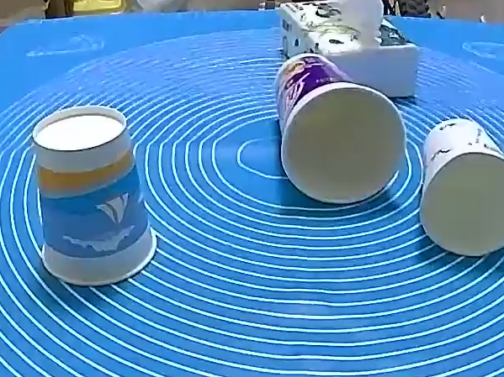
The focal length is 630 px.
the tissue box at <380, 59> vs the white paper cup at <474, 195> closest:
The white paper cup.
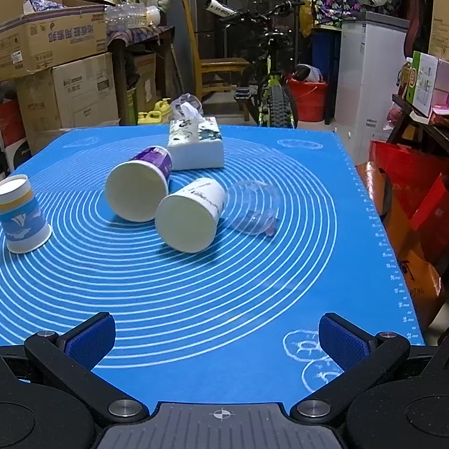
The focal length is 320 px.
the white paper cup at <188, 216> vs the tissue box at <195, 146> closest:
The white paper cup.
